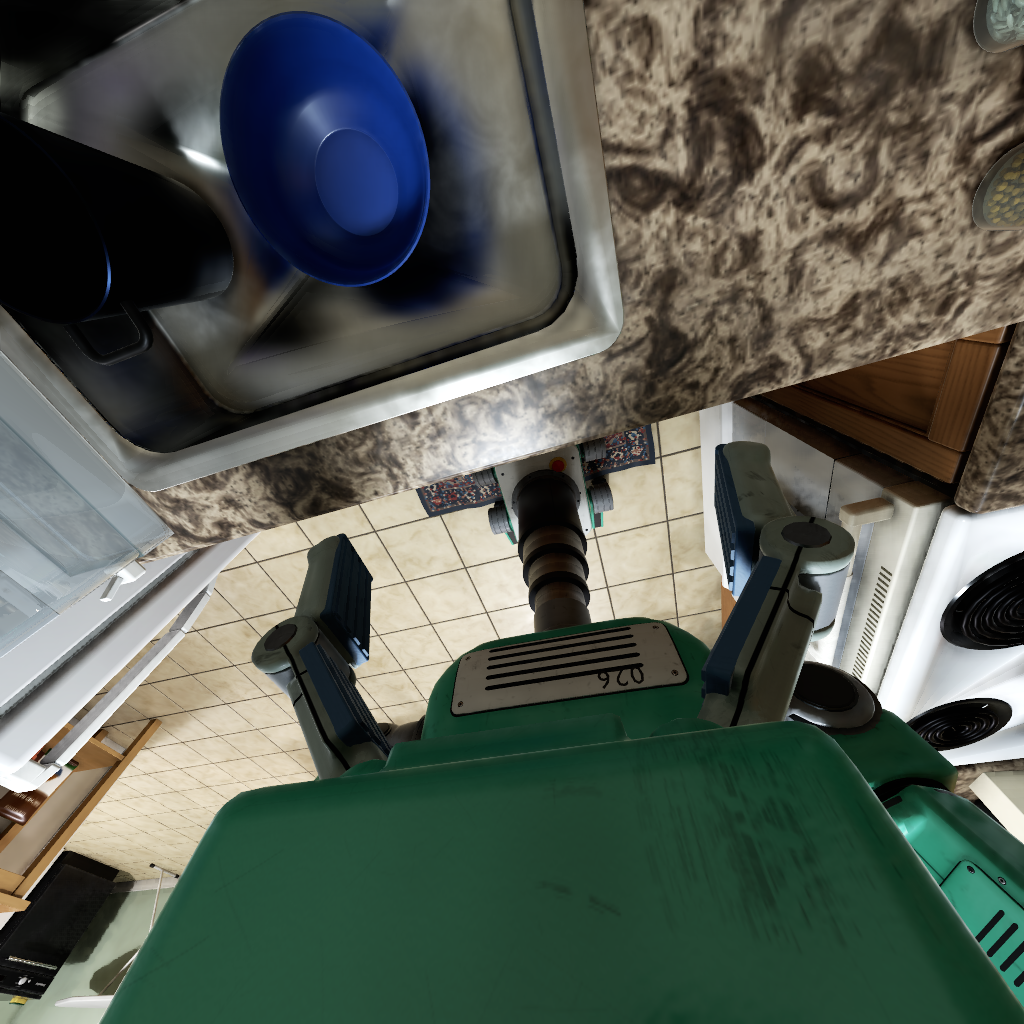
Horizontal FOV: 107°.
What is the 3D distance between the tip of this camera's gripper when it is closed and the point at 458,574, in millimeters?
1673

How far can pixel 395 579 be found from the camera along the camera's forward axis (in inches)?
69.89

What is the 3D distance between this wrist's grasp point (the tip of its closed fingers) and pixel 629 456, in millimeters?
1385

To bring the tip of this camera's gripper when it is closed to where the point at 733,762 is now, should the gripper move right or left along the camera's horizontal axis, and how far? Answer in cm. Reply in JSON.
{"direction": "right", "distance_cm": 1.7}

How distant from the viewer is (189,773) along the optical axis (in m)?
2.831

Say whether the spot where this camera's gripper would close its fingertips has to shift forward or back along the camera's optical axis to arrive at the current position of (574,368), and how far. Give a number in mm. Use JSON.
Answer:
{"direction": "forward", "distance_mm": 270}

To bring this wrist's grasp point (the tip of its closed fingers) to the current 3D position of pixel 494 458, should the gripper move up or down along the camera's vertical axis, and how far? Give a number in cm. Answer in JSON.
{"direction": "up", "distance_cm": 6.8}

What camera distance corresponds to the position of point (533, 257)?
476 millimetres

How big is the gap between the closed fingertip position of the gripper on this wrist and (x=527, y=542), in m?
0.722

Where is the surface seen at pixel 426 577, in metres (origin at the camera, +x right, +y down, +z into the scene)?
(-0.404, 0.310, 1.769)

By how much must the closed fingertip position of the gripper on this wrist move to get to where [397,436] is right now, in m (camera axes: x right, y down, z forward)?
(-0.139, -0.092, 0.312)

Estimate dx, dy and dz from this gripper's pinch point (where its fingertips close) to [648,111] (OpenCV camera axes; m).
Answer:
(0.103, -0.319, 0.168)

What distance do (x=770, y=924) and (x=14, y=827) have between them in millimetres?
3828

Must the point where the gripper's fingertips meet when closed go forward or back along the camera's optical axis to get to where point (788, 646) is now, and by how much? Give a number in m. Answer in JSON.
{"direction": "back", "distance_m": 0.063}

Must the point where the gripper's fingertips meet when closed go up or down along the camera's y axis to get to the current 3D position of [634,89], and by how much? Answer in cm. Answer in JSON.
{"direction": "up", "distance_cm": 32.9}

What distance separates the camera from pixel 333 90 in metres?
0.383

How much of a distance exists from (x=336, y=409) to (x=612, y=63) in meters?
0.377

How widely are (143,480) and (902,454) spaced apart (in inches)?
42.65

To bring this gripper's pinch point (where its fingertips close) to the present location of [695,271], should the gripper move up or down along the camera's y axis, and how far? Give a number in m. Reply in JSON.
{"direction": "up", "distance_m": 0.228}

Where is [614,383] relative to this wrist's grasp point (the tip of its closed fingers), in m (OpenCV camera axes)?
(0.107, -0.142, 0.278)
